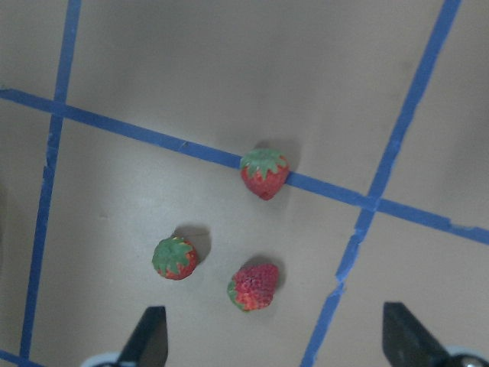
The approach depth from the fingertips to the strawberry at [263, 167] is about 0.069 metres.
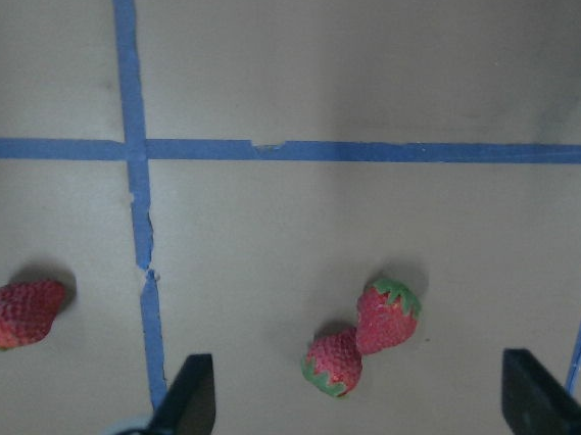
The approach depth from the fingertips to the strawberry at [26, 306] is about 0.061 metres.
